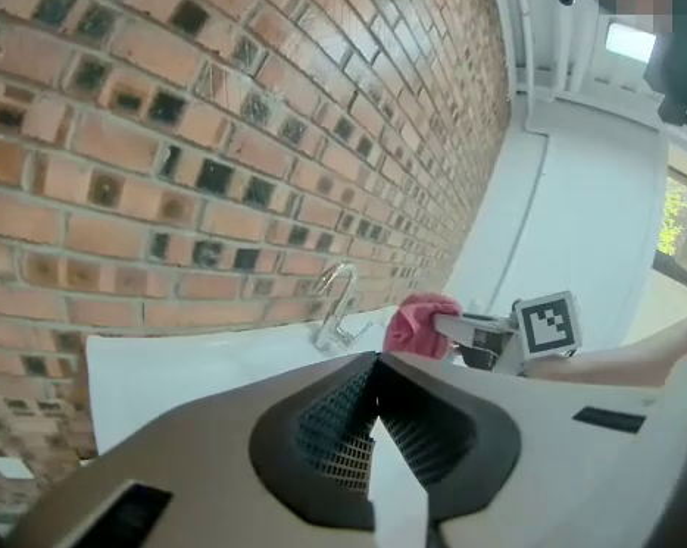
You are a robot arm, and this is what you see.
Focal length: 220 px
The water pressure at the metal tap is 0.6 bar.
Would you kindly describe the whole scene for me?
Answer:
This is a tilted, wide-angle view from a gripper, whose dark, ridged fingers are in the foreground. Behind them are a white surface with a shiny metal tap and a brick wall with some darker bricks. On the right, another gripper bearing a square black-and-white marker holds something pink and cloth-like, with an arm beside it and a pale wall beyond.
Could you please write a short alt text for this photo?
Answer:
A gripper with a square black-and-white marker holds a pink cloth near a metal tap, beside a brick wall.
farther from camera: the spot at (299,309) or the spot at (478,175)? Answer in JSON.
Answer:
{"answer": "spot at (478,175)"}
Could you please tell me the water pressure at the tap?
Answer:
The water pressure at the tap is 0.6 bar.
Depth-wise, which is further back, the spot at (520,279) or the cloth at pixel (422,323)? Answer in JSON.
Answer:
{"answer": "spot at (520,279)"}
